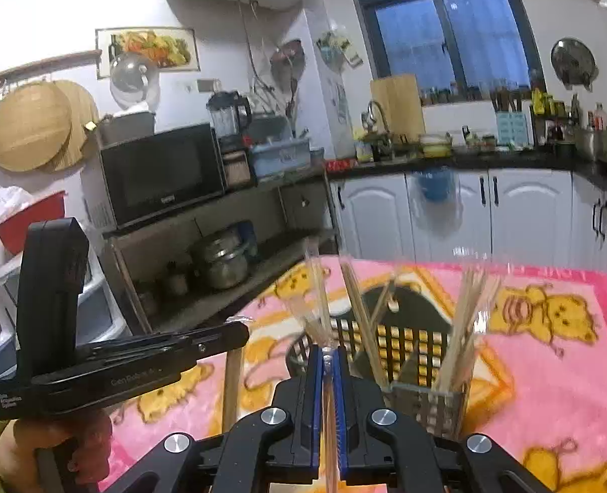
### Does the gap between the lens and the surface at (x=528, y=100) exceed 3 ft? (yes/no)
Yes

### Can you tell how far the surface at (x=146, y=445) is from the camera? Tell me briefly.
It's about 1.1 ft away.

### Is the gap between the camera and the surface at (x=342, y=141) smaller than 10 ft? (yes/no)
Yes

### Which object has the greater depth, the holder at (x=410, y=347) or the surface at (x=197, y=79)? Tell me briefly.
The surface at (x=197, y=79) is further away.

